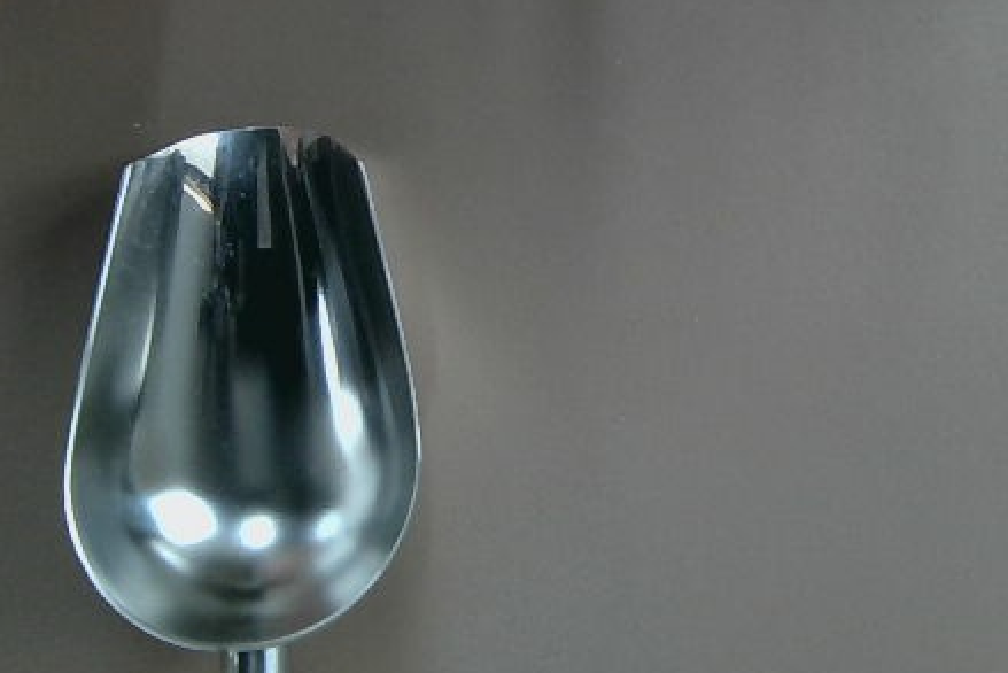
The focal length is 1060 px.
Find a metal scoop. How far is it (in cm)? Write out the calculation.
Pixel: (242, 458)
Edge pixels: (211, 648), (297, 134)
Span in the image = sqrt((297 - 211)^2 + (648 - 134)^2) = 521 px
Real span: about 14.8 cm
Distance = focal length * real span / span in the image = 1060 * 14.8 / 521 = 30.1 cm
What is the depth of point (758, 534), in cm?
34.5
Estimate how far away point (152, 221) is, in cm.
31.0
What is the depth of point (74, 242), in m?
0.329
